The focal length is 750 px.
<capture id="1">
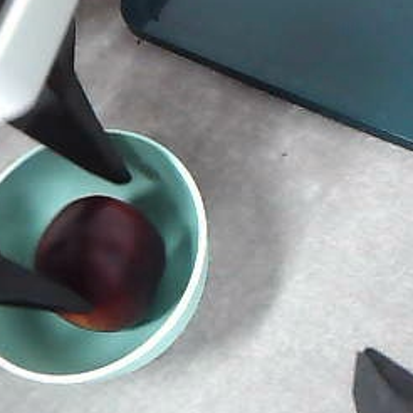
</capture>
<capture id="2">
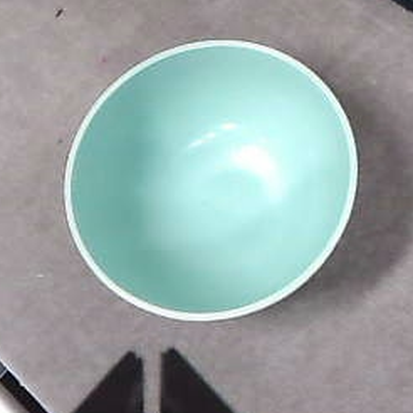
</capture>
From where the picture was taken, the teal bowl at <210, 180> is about 35.8 cm away.
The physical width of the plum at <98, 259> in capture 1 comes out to 5.9 cm.
